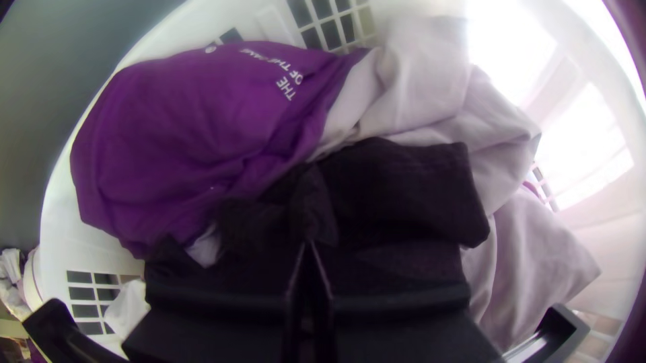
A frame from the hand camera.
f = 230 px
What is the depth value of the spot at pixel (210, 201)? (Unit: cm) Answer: 13.9 cm
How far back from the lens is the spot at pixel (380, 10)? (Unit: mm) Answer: 176 mm
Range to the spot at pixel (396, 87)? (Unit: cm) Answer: 13.9 cm
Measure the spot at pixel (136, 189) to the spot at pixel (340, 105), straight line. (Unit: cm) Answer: 15.3 cm
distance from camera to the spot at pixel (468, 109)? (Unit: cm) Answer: 14.2 cm
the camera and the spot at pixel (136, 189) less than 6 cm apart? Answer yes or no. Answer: No
